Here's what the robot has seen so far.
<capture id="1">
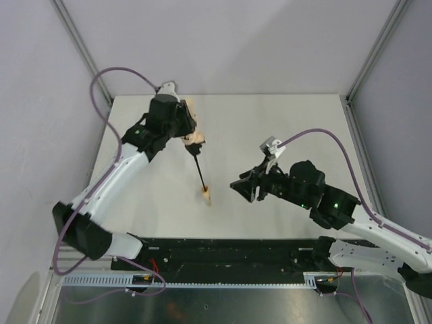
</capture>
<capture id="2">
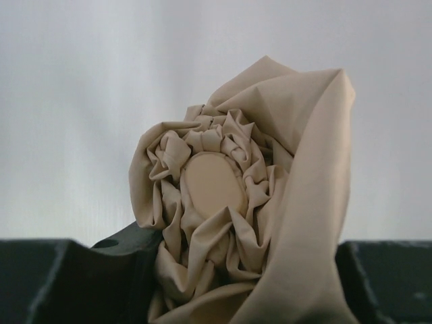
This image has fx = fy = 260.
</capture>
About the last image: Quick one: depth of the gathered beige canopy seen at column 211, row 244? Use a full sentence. The gathered beige canopy seen at column 211, row 244 appears at a camera distance of 74mm.
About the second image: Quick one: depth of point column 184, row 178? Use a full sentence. Judging by eye, point column 184, row 178 is 88mm from the camera.
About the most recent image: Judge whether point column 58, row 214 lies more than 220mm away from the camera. Yes.
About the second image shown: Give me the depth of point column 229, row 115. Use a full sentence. The range from the camera to point column 229, row 115 is 95mm.
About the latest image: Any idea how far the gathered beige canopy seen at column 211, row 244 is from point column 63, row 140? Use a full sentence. The vector from the gathered beige canopy seen at column 211, row 244 to point column 63, row 140 has a length of 301mm.
